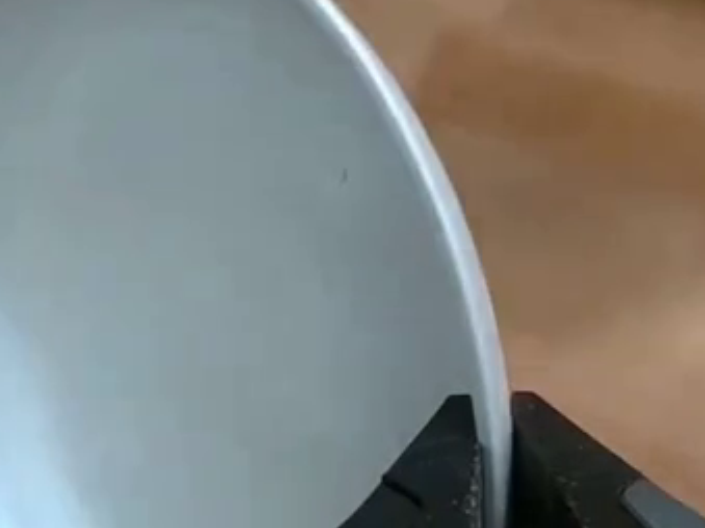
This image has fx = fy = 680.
the surface at (50,277) depth from viewpoint ... 19.3 cm
depth reading for the surface at (144,32) ... 14.9 cm
farther one between the surface at (479,396) and the surface at (693,366) ... the surface at (693,366)
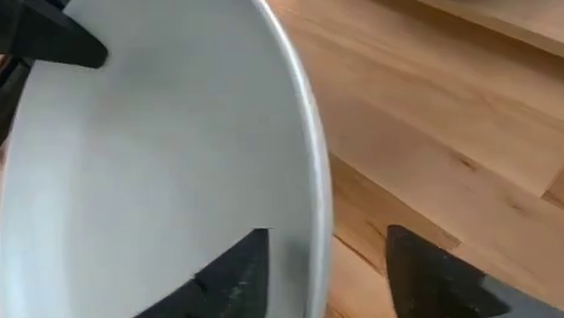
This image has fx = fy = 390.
the surface at (9,68) depth from viewpoint ... 46.7 cm
depth reading for the surface at (76,242) ... 18.4 cm
farther one between the surface at (366,202) and the surface at (517,302) ... the surface at (366,202)
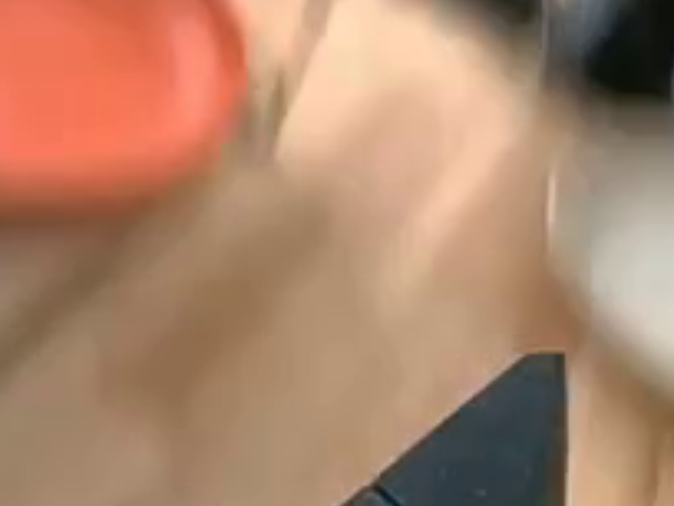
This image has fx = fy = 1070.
the surface at (100,315) depth from viewpoint ... 46.1 cm
depth reading for the surface at (127,269) ... 48.0 cm
farther one between the surface at (467,213) and the surface at (437,38) ... the surface at (437,38)
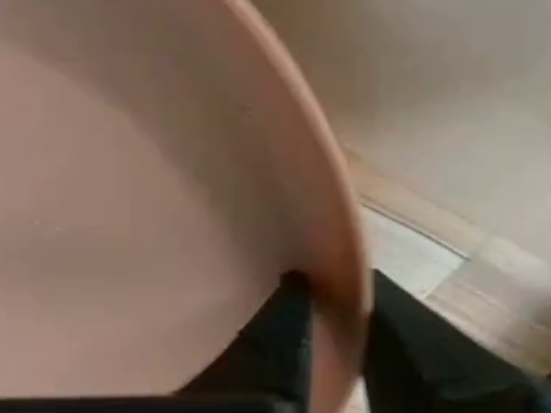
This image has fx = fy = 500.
the surface at (88,231) depth from viewpoint ... 11.3 cm
depth reading for the surface at (321,36) ... 8.1 cm
farther one between the surface at (343,83) and the surface at (25,270) ... the surface at (25,270)
